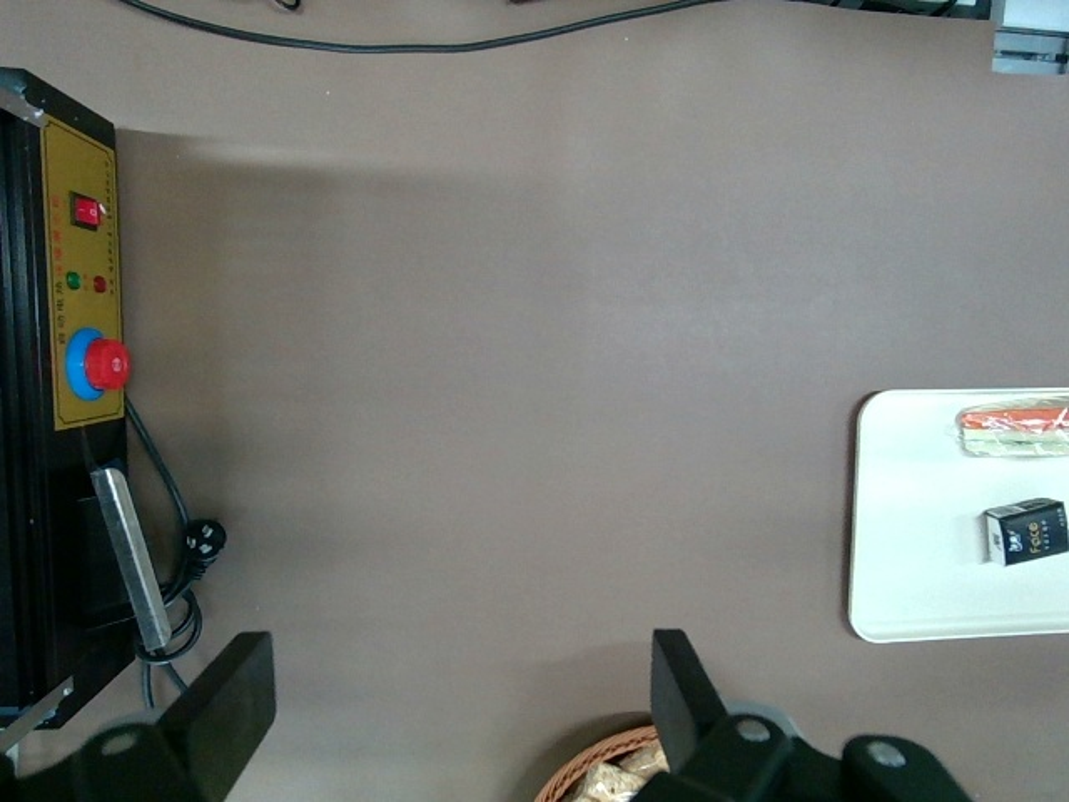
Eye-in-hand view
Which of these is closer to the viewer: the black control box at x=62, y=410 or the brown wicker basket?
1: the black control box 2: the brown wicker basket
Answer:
1
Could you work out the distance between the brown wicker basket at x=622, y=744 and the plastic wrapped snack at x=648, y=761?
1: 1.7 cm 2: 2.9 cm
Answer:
2
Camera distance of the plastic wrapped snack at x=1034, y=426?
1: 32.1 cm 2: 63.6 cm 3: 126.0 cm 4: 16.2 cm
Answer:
2
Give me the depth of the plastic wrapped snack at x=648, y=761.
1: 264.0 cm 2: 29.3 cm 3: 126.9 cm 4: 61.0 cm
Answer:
4
